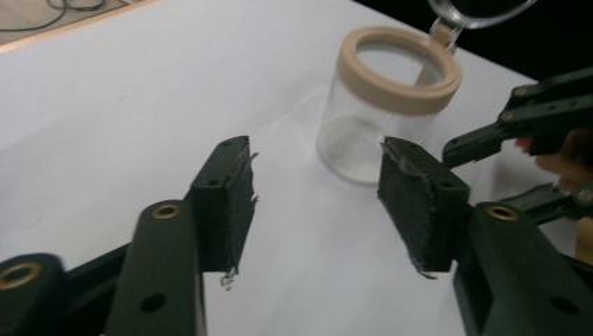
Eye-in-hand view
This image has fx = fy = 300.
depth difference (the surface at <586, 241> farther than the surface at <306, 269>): 1.8 inches
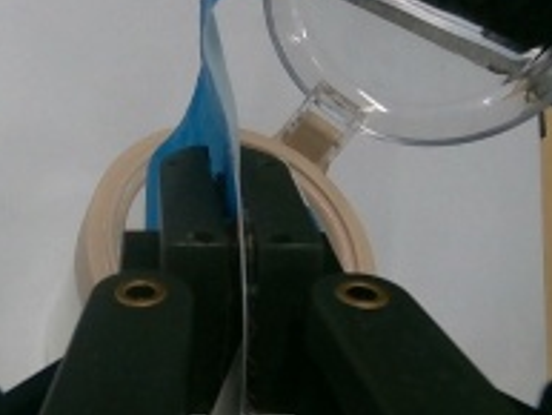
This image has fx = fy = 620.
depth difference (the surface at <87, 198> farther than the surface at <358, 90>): 3.0 inches
